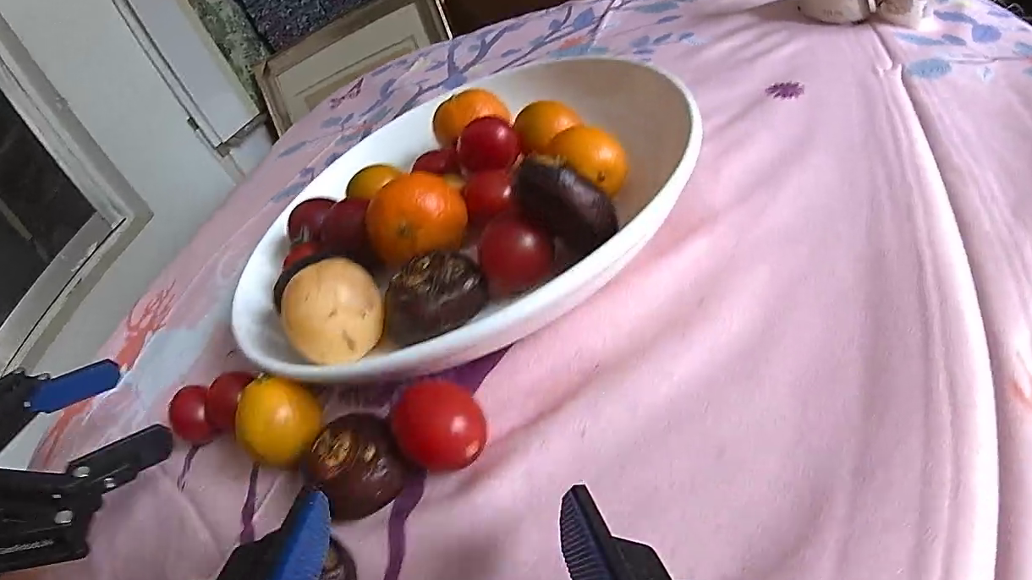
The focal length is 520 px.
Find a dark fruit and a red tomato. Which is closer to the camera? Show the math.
Dark fruit: at (436, 291), depth ≈ 19.6 cm
Red tomato: at (436, 417), depth ≈ 16.1 cm
Comparison: 16.1 < 19.6
Answer: red tomato
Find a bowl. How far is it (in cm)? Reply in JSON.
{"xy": [628, 100], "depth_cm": 23.7}
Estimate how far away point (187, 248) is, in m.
0.491
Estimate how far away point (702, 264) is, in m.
0.179
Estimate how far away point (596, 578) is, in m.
0.090
